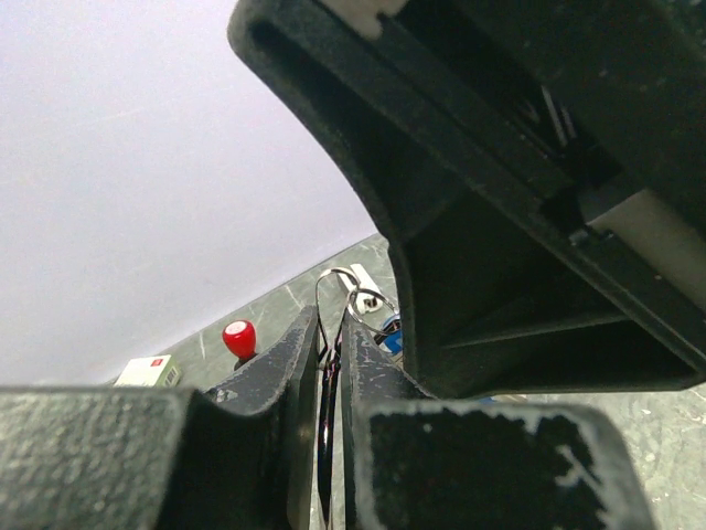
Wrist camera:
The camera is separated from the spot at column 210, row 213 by 61.8 cm.
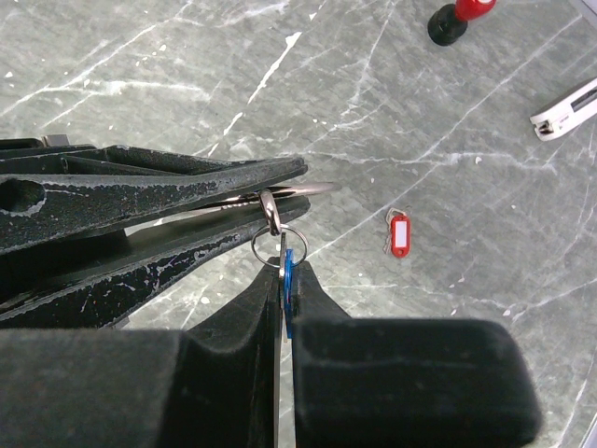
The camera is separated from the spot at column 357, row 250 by 41.7 cm.
